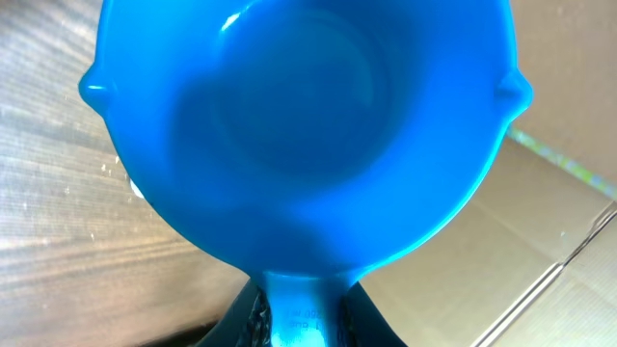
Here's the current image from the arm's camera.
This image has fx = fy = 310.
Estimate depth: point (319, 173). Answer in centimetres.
Close to 10.1 cm.
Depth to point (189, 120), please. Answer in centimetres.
Around 9.5 cm.
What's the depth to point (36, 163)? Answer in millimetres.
Roughly 195 mm from the viewpoint.
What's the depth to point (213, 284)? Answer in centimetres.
Roughly 48.1 cm.
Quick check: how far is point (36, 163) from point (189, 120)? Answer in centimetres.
approx 16.9 cm
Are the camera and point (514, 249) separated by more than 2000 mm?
no
